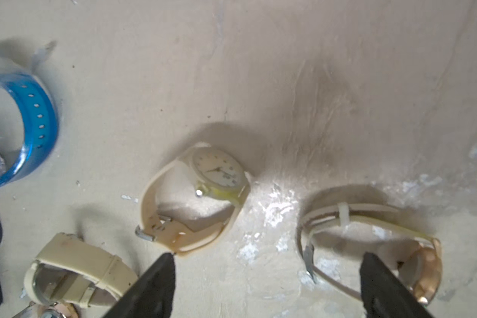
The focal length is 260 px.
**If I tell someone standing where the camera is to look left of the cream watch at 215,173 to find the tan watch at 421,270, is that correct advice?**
No

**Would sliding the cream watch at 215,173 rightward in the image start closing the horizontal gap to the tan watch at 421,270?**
Yes

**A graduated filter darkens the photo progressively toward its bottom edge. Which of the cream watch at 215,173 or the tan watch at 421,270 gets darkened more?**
The tan watch

